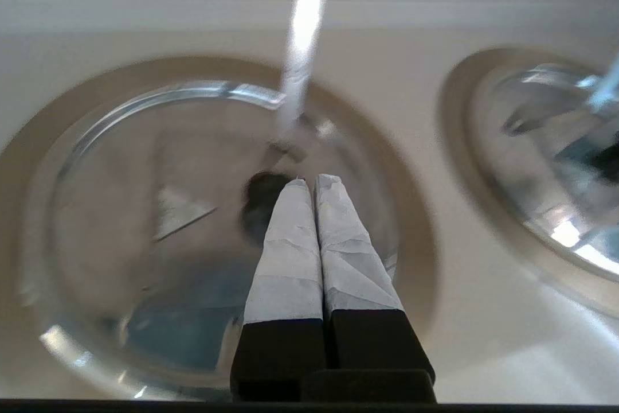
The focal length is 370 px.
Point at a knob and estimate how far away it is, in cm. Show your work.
Position in the image: (257, 201)
Opposite edges: (244, 234), (274, 171)
Size in the image = √((274 − 244)² + (234 − 171)²) = 70 px
Actual size ≈ 5.1 cm
Distance = focal length × actual size ÷ size in the image = 370 × 5.1 ÷ 70 = 27.0 cm
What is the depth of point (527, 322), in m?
0.261
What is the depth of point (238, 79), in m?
0.331
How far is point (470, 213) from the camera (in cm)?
30.2
